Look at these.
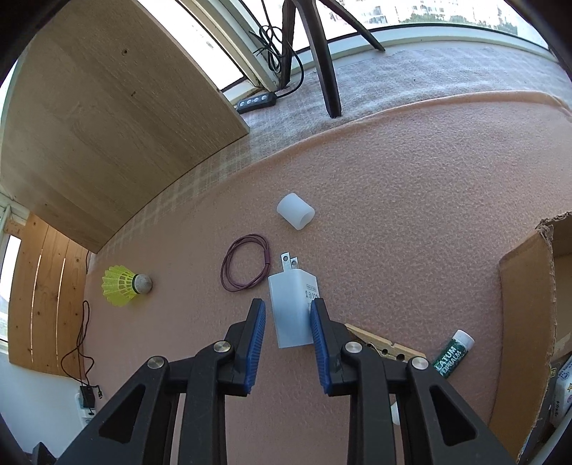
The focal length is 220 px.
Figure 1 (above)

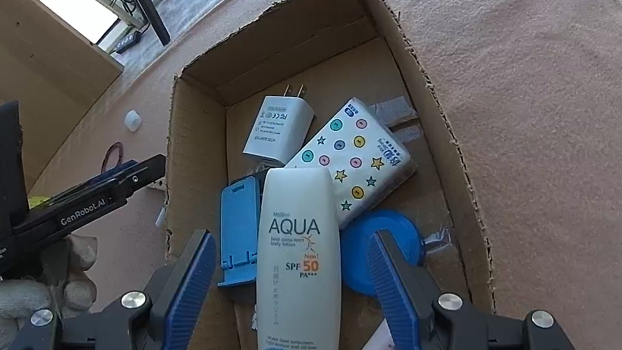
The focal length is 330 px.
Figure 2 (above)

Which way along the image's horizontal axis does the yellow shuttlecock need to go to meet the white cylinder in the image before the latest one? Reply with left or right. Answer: Right.
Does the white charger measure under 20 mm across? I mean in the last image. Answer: No.
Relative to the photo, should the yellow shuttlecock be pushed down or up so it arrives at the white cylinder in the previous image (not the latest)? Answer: Up.
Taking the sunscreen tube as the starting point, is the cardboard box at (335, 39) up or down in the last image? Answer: Up.
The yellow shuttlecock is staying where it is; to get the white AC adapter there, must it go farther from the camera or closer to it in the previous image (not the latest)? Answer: Farther.
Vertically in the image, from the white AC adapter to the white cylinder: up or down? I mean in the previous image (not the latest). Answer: Up.
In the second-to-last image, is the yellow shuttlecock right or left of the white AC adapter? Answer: Left.
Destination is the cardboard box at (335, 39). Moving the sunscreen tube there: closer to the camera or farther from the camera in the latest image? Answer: Farther.
